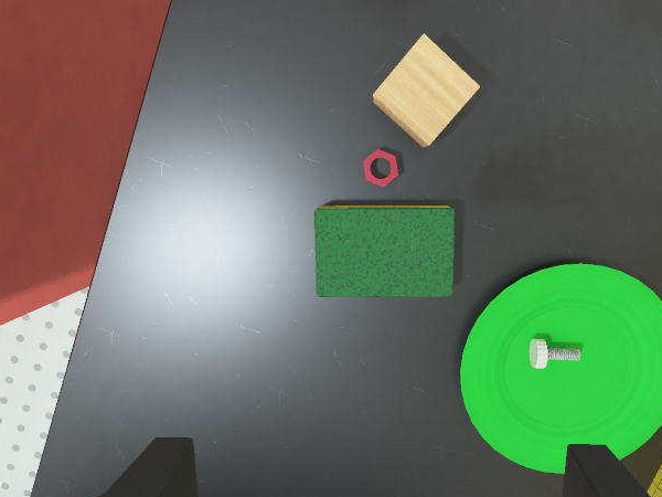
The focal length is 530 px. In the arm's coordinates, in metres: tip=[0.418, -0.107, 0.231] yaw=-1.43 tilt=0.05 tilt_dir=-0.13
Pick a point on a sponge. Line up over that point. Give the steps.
Sponge: pixel (384, 251)
Spot straight below the gripper: (377, 265)
Error right in the picture ≈ 0.006 m
Error up in the picture ≈ 0.011 m
Picture right, in the arm's axes = (cos(yaw), sin(yaw)) = (cos(-1.43), sin(-1.43)) = (0.140, -0.990)
Picture up, in the arm's axes = (-sin(yaw), cos(yaw)) = (0.990, 0.140)
Move = error right * picture right + error up * picture up = 0.006 * (0.140, -0.990) + 0.011 * (0.990, 0.140) = (0.012, -0.004) m
New position = tip + move = (0.418, -0.107) + (0.012, -0.004) = (0.430, -0.111) m
Length of the move = sqrt(0.012^2 + (-0.004)^2) = 0.013 m
Lined up before the move (within 0.02 m)? 0.013 < 0.02, so yes
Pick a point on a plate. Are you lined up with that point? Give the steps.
Plate: pixel (572, 393)
Spot straight below the gripper: (377, 265)
Error right in the picture ≈ 0.169 m
Error up in the picture ≈ -0.116 m
Picture right, in the arm's axes = (cos(yaw), sin(yaw)) = (cos(-1.43), sin(-1.43)) = (0.140, -0.990)
Picture up, in the arm's axes = (-sin(yaw), cos(yaw)) = (0.990, 0.140)
Move = error right * picture right + error up * picture up = 0.169 * (0.140, -0.990) + (-0.116) * (0.990, 0.140) = (-0.091, -0.184) m
New position = tip + move = (0.418, -0.107) + (-0.091, -0.184) = (0.327, -0.291) m
Length of the move = sqrt((-0.091)^2 + (-0.184)^2) = 0.205 m
Lined up (within 0.02 m)? 0.205 >= 0.02, so no
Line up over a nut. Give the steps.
Nut: pixel (388, 177)
Spot straight below the gripper: (377, 265)
Error right in the picture ≈ 0.009 m
Error up in the picture ≈ 0.068 m
Picture right, in the arm's axes = (cos(yaw), sin(yaw)) = (cos(-1.43), sin(-1.43)) = (0.140, -0.990)
Picture up, in the arm's axes = (-sin(yaw), cos(yaw)) = (0.990, 0.140)
Move = error right * picture right + error up * picture up = 0.009 * (0.140, -0.990) + 0.068 * (0.990, 0.140) = (0.069, 0.001) m
New position = tip + move = (0.418, -0.107) + (0.069, 0.001) = (0.487, -0.106) m
Length of the move = sqrt(0.069^2 + 0.001^2) = 0.069 m
Lined up before the move (within 0.02 m)? 0.069 >= 0.02, so no
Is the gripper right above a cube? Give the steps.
Cube: pixel (425, 92)
Spot straight below the gripper: (377, 265)
Error right in the picture ≈ 0.032 m
Error up in the picture ≈ 0.128 m
Picture right, in the arm's axes = (cos(yaw), sin(yaw)) = (cos(-1.43), sin(-1.43)) = (0.140, -0.990)
Picture up, in the arm's axes = (-sin(yaw), cos(yaw)) = (0.990, 0.140)
Move = error right * picture right + error up * picture up = 0.032 * (0.140, -0.990) + 0.128 * (0.990, 0.140) = (0.131, -0.014) m
New position = tip + move = (0.418, -0.107) + (0.131, -0.014) = (0.549, -0.121) m
Length of the move = sqrt(0.131^2 + (-0.014)^2) = 0.132 m
Lined up (within 0.02 m)? 0.132 >= 0.02, so no
